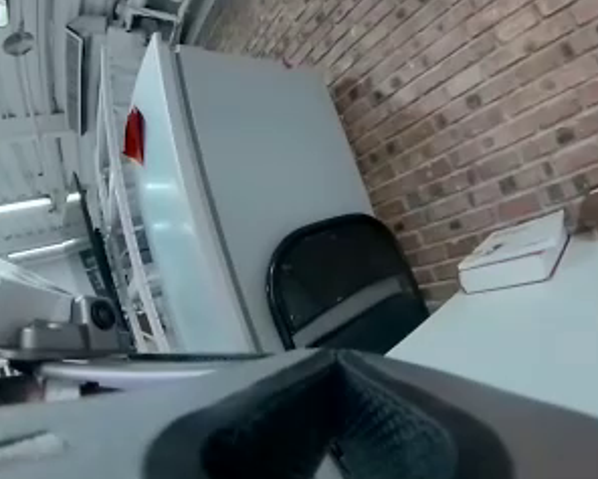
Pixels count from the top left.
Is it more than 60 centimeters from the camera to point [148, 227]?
Yes
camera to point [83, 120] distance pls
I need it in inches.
Around 93.4 inches
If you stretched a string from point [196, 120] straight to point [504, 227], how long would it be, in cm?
Around 80.9 centimeters
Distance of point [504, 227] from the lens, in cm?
Around 69.0 centimeters
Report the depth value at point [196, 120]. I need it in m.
Around 0.649 meters
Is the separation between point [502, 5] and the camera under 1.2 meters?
Yes
